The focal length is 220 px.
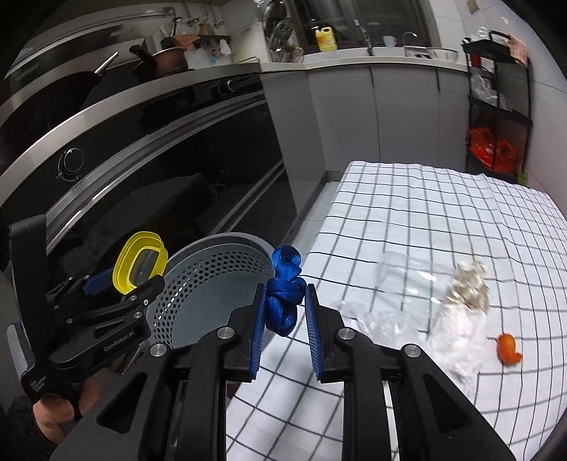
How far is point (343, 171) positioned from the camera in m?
1.285

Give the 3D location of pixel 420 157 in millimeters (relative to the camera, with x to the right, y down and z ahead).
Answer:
(759, -474, 989)

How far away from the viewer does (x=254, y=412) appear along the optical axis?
180 mm

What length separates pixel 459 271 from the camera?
0.575 ft

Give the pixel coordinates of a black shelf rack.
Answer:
(496, 106)

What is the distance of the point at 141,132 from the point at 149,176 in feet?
0.317

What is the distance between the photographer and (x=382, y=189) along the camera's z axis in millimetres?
431

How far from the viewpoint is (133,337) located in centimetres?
11.4

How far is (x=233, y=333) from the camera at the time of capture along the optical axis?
7.6cm

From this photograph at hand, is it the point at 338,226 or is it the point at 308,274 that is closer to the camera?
the point at 308,274

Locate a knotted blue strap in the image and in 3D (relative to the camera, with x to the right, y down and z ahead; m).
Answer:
(284, 293), at (-0.001, 0.027, 0.114)

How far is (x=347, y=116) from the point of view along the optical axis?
103.1cm

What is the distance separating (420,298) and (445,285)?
0.154 ft

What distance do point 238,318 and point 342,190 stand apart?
0.426 metres

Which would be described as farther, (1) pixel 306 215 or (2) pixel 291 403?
(1) pixel 306 215

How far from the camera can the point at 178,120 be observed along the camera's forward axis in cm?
39.9

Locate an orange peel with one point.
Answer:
(509, 349)

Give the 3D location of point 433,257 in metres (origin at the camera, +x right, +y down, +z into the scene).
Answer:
(0.222, 0.023, 0.271)

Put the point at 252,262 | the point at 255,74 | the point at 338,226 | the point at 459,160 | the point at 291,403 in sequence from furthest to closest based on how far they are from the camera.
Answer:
the point at 459,160 → the point at 255,74 → the point at 252,262 → the point at 338,226 → the point at 291,403

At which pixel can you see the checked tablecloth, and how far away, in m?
[443, 220], 0.319 m

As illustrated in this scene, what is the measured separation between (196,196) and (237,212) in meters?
0.168
